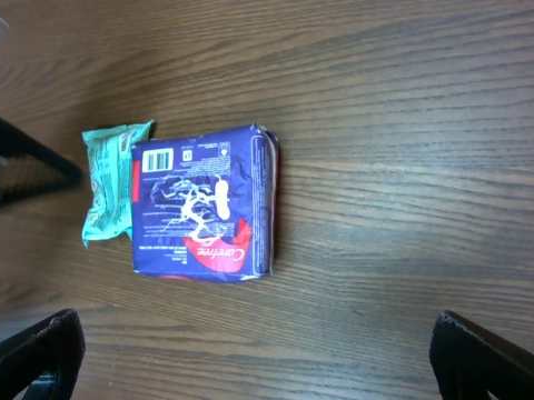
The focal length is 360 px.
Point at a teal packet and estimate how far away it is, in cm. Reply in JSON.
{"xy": [108, 221], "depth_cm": 37.0}
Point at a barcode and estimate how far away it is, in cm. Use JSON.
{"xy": [158, 159], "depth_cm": 31.1}
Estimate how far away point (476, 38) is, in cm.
27.6
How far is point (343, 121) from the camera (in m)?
0.311
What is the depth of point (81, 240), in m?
0.416
